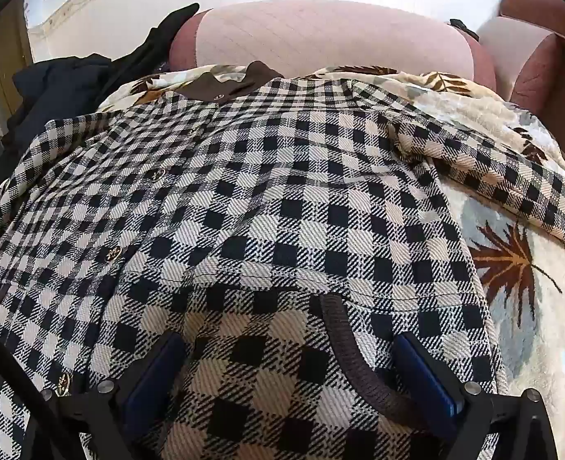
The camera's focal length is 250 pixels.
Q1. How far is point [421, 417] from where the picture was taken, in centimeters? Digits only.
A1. 6.4

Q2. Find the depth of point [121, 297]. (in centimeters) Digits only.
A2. 10.7

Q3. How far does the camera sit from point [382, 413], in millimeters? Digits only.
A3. 69

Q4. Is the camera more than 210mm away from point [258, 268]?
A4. No.

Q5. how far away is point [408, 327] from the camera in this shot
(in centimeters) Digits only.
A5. 9.6

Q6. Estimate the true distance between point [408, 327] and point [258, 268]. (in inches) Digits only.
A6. 2.8

